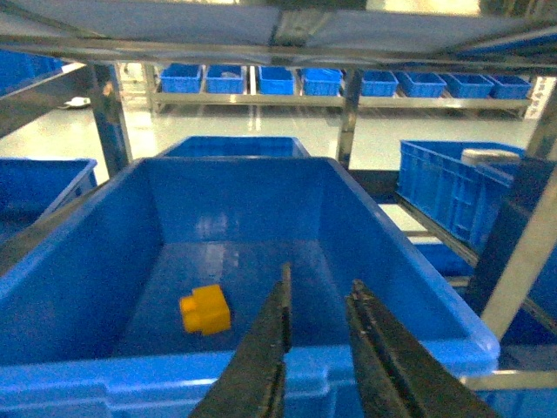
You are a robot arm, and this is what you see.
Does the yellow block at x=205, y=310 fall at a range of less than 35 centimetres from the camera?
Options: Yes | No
No
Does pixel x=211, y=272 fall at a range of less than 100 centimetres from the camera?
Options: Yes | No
Yes
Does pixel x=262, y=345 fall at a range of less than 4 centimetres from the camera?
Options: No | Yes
No
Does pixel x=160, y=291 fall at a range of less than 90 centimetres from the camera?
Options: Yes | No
Yes
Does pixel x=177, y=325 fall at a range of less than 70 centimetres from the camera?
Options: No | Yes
Yes
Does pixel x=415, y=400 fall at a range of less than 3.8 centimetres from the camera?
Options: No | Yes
No
